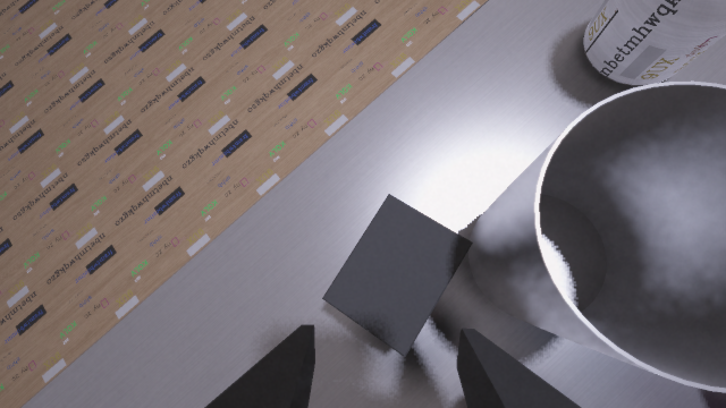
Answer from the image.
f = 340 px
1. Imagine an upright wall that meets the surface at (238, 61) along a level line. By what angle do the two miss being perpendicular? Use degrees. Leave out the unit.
0
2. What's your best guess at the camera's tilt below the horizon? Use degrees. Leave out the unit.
75
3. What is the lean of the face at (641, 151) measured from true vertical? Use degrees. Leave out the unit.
1
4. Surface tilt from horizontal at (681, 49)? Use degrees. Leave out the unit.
90
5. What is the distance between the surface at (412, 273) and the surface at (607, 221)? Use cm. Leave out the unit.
12.5
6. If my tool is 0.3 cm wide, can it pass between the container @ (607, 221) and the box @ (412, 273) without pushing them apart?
Yes.
